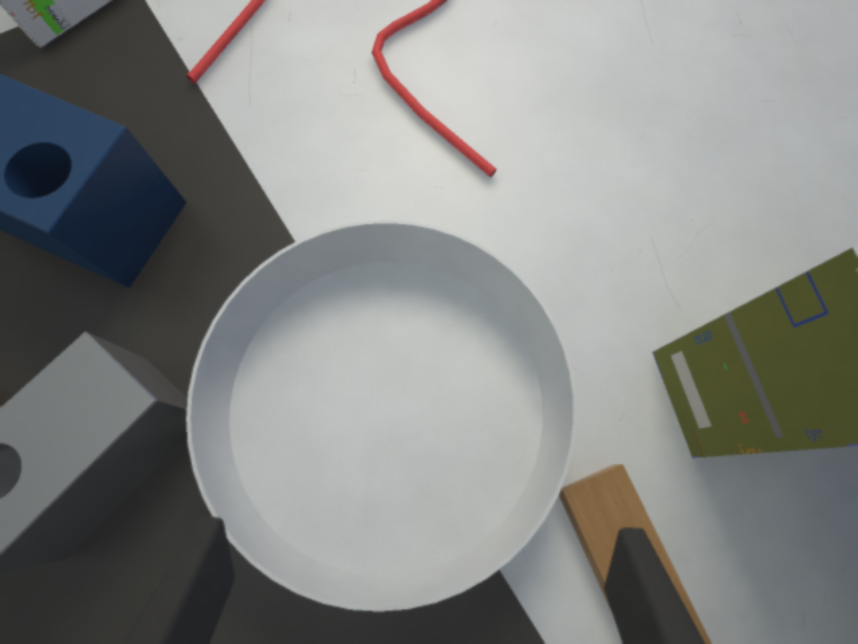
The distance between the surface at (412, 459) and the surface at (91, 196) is 14.9 cm.
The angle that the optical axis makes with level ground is 73 deg.
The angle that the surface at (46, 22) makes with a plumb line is 18 deg.
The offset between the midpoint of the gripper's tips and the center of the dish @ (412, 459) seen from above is 4.7 cm.
